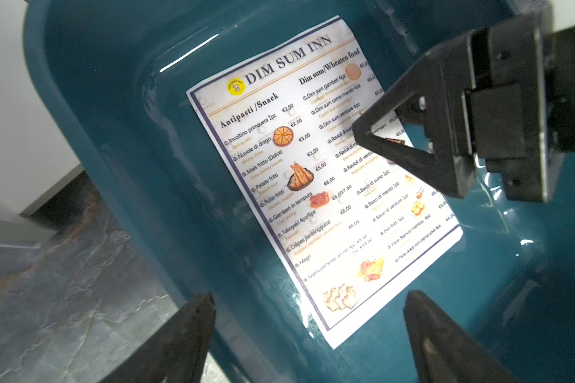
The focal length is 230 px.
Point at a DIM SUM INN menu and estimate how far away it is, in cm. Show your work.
Location: (359, 226)
Edge pixels: (263, 53), (398, 292)
Size in the image = √((398 − 263)² + (292 − 53)²) = 274 px
Physical size ≈ 20.5 cm
Depth = focal length × physical size ÷ size in the image = 230 × 20.5 ÷ 274 = 17.2 cm
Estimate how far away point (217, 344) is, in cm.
10.3
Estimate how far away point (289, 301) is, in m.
0.17
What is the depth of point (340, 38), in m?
0.19
